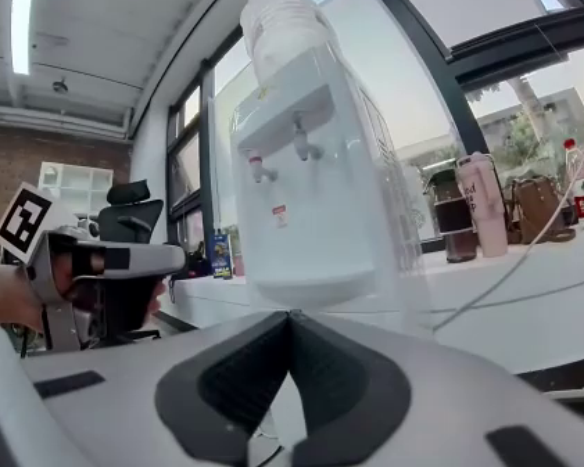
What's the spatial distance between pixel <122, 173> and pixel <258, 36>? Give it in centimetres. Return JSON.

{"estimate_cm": 329.1}

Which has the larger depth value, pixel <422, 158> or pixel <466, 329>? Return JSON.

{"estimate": "pixel <422, 158>"}

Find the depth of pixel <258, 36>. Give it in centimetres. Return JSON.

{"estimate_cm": 42.2}

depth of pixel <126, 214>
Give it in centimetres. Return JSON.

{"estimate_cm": 121.8}

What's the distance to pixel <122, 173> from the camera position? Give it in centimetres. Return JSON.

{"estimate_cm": 257.4}

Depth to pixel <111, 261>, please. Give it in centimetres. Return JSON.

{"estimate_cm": 15.5}

